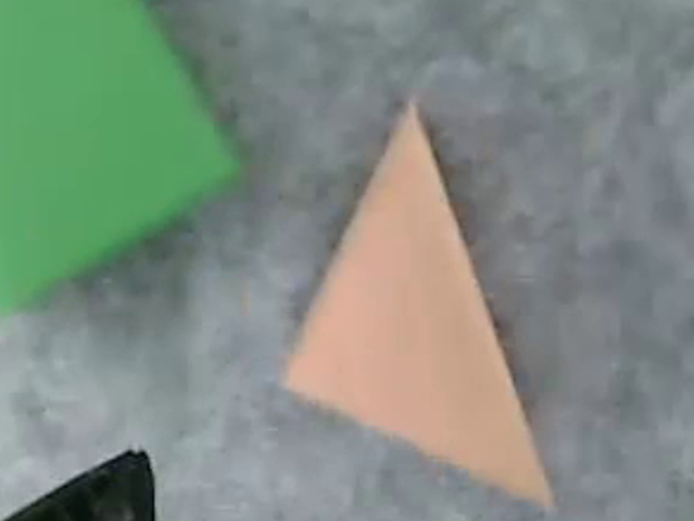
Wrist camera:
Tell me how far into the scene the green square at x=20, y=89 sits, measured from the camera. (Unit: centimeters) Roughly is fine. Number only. 12
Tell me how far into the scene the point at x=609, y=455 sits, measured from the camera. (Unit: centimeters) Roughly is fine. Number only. 14
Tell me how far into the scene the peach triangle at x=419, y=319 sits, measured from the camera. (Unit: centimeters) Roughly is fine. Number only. 13
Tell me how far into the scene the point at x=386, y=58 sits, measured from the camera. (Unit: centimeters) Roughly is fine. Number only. 13
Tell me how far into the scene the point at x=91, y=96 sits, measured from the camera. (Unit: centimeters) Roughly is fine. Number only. 12
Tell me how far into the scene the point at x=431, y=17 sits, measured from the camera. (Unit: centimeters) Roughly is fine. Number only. 12
